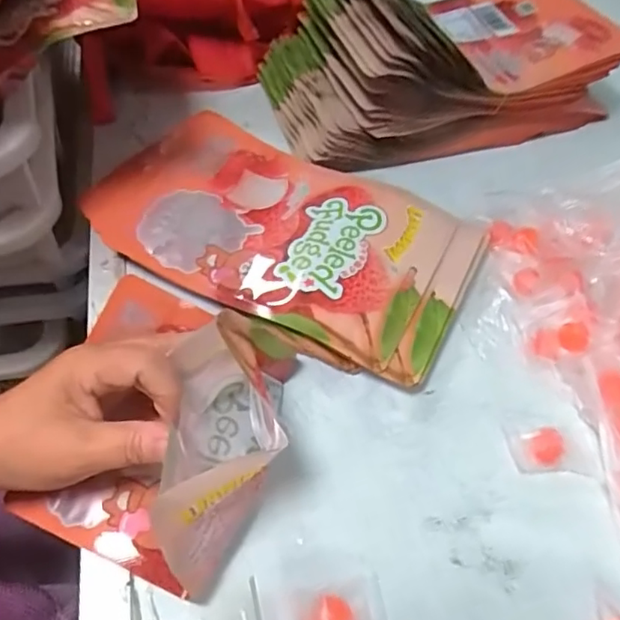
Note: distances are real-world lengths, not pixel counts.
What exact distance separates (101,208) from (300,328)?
0.623ft

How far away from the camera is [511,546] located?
0.321 metres

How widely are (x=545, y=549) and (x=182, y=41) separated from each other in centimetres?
47.9

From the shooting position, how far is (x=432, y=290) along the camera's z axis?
0.402m

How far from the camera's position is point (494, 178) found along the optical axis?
1.742 ft

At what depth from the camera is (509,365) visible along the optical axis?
1.276 ft

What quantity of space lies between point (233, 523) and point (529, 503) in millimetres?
172

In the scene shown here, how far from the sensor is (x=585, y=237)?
0.378 metres

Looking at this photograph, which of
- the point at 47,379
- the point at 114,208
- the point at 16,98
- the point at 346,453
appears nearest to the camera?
the point at 47,379

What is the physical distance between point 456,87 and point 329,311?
213 mm

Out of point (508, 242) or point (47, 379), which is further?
point (508, 242)

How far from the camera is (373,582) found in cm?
30.4

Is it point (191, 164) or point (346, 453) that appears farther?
point (191, 164)

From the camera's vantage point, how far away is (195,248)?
41.0 centimetres

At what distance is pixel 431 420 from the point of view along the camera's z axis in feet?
1.196

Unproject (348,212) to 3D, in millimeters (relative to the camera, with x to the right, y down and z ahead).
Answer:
(29, -73, 428)

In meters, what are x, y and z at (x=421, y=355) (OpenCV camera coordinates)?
(0.072, 0.029, 0.374)

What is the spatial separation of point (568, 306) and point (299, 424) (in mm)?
195

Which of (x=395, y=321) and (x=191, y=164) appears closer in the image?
(x=395, y=321)

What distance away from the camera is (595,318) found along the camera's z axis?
1.227 ft

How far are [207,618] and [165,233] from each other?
249 millimetres

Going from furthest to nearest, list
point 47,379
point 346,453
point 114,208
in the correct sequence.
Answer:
point 114,208 → point 346,453 → point 47,379

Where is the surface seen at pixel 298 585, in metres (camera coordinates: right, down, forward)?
(-0.006, 0.145, 0.302)
